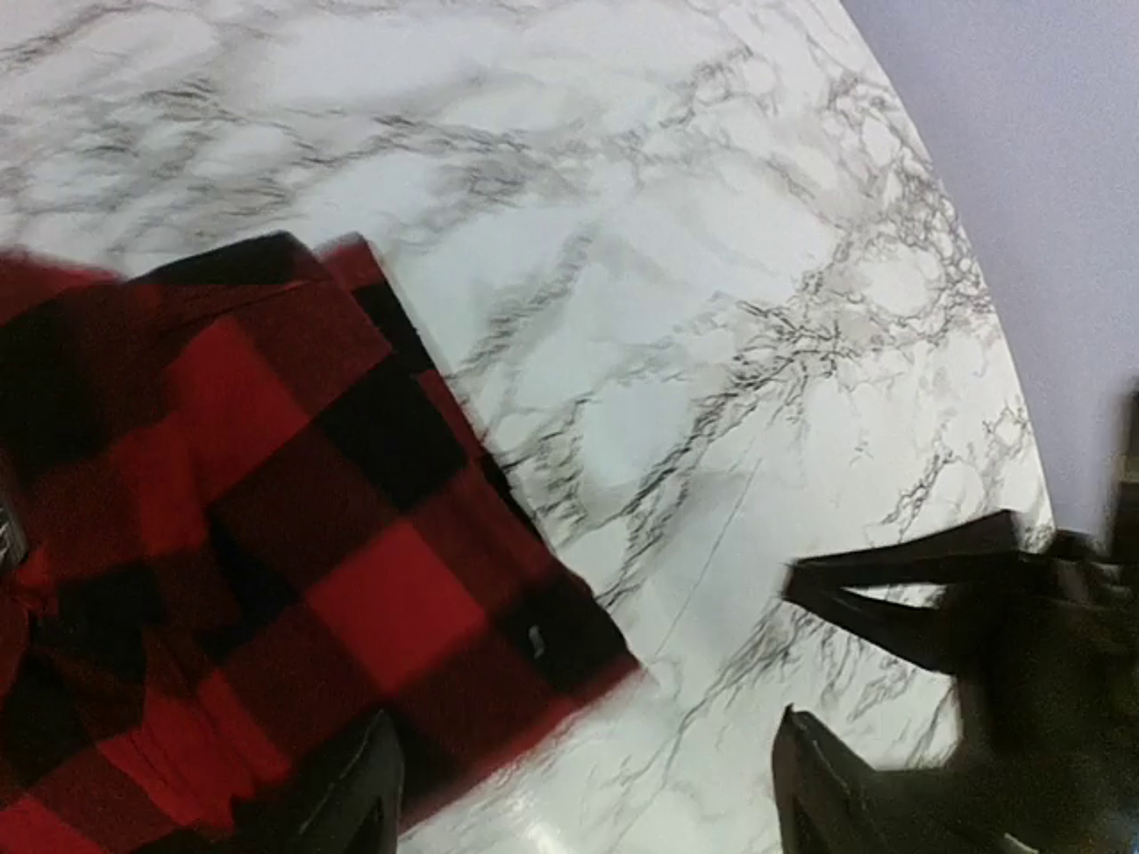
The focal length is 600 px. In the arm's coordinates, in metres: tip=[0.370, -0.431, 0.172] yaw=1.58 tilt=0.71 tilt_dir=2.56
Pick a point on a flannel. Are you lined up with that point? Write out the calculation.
Flannel: pixel (191, 452)
Spot straight below the gripper: (430, 625)
Offset right in the image ≈ -0.085 m
Offset up in the image ≈ 0.061 m
Image right, in the arm's axes = (cos(yaw), sin(yaw)) = (cos(1.58), sin(1.58)) = (-0.009, 1.000)
Image up, in the arm's axes = (-sin(yaw), cos(yaw)) = (-1.000, -0.009)
Move = offset right · image right + offset up · image up = -0.085 · (-0.009, 1.000) + 0.061 · (-1.000, -0.009) = (-0.060, -0.086) m
Goal = tip + move = (0.370, -0.431) + (-0.060, -0.086) = (0.310, -0.517) m
Length of the move = √((-0.060)² + (-0.086)²) = 0.105 m
Lined up (within 0.02 m)? 0.105 ≥ 0.02, so no
